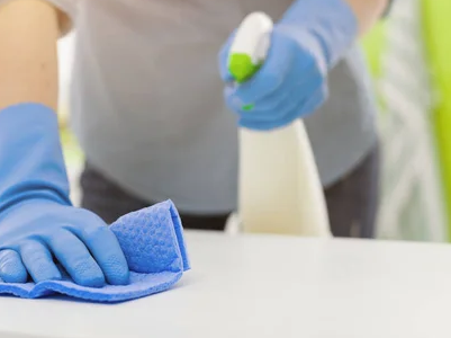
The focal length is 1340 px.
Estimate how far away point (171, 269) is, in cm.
124.4
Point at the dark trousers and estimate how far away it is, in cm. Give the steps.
Position in the image: (337, 197)
Opposite edges: (83, 199), (376, 199)
Span in the image = 376 - 83 = 293 px
Real span ~ 41.5 cm
Distance = focal length * real span / span in the image = 1340 * 41.5 / 293 = 189.8 cm
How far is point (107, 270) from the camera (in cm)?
122.5
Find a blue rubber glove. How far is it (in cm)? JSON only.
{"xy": [42, 207], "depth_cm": 135.0}
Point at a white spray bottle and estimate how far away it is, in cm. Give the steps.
Position in the image: (273, 157)
Opposite edges: (244, 19), (291, 233)
Span in the image = sqrt((291 - 244)**2 + (233 - 19)**2) = 219 px
Real span ~ 26.3 cm
Distance = focal length * real span / span in the image = 1340 * 26.3 / 219 = 160.9 cm
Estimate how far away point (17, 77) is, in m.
1.51
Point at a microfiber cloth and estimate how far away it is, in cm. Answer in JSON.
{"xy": [134, 239], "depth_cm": 125.9}
